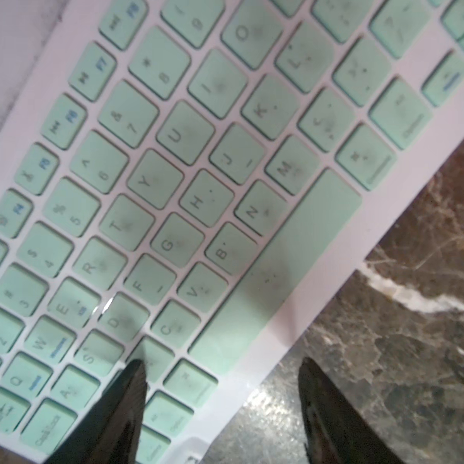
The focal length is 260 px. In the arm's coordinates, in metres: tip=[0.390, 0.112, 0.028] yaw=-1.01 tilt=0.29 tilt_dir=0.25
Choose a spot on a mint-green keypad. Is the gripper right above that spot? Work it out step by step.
Mint-green keypad: pixel (268, 110)
Where the gripper would land: (218, 353)
Gap right in the picture ≈ 0.017 m
Gap up in the picture ≈ 0.087 m
Picture right, in the arm's axes = (cos(yaw), sin(yaw)) = (cos(-1.01), sin(-1.01)) = (0.532, -0.847)
Picture up, in the arm's axes = (-sin(yaw), cos(yaw)) = (0.847, 0.532)
Move = gap right · picture right + gap up · picture up = 0.017 · (0.532, -0.847) + 0.087 · (0.847, 0.532) = (0.083, 0.032) m
Target = tip + move = (0.390, 0.112) + (0.083, 0.032) = (0.473, 0.144) m
Distance to move = √(0.083² + 0.032²) = 0.089 m
Lined up (within 0.02 m)? 0.089 ≥ 0.02, so no
